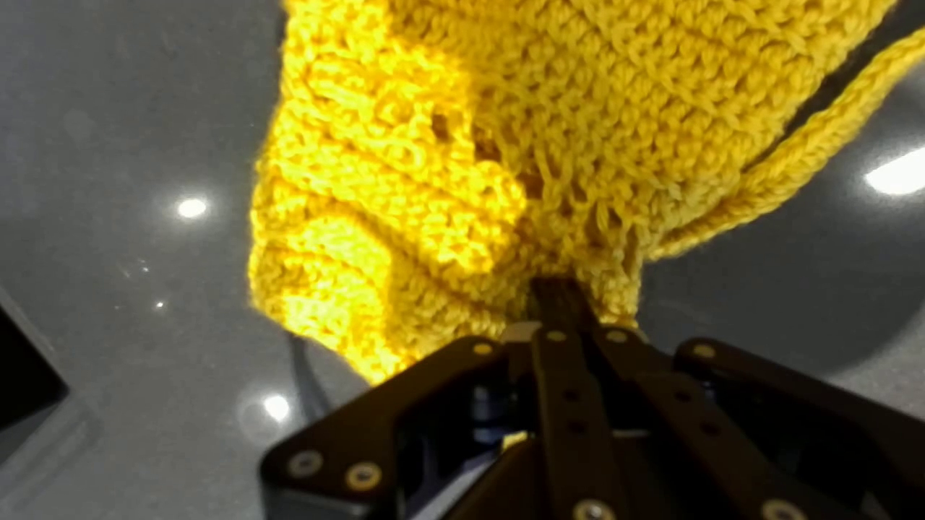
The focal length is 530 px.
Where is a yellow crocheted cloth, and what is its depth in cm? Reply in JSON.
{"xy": [515, 139], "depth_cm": 15.6}
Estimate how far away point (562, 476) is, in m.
0.075
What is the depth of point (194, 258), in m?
0.229
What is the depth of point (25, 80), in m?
0.228
